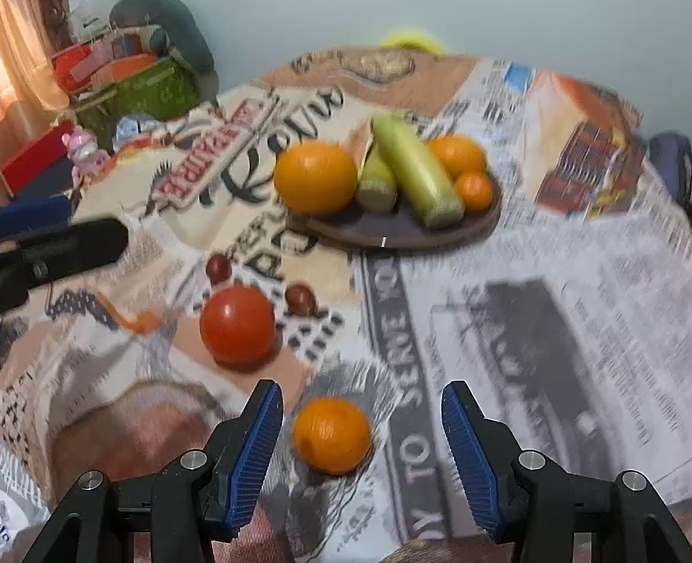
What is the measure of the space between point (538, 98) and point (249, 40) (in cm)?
131.5

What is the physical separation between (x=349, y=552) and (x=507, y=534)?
4.02 inches

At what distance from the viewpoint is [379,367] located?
0.204 meters

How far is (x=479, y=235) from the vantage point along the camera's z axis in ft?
0.920

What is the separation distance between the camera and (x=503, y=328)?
0.220 m

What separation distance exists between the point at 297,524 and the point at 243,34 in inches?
65.43

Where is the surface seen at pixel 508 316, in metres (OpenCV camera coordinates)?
(0.108, 0.022, 0.226)

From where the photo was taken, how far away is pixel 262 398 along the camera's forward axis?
103 millimetres

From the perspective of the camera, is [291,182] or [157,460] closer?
[157,460]

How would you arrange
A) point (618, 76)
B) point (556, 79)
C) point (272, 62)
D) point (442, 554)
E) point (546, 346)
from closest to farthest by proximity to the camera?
point (442, 554) < point (546, 346) < point (556, 79) < point (618, 76) < point (272, 62)

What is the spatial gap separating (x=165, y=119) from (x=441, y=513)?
5.449 feet

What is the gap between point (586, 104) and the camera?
1.390 ft

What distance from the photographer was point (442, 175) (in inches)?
10.55

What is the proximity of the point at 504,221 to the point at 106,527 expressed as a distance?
1.051ft

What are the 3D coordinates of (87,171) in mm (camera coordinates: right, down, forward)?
(-708, -310, 784)

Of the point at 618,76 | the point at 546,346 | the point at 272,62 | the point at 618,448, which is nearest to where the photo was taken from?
the point at 618,448

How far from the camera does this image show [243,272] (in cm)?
27.5

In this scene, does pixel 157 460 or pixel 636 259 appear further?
pixel 636 259

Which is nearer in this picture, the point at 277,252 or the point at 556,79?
the point at 277,252

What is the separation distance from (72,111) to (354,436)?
71.43 inches

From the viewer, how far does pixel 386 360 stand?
207 millimetres

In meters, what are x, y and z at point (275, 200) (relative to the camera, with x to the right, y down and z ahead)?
(-0.066, -0.076, 0.333)

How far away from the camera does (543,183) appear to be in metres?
0.323
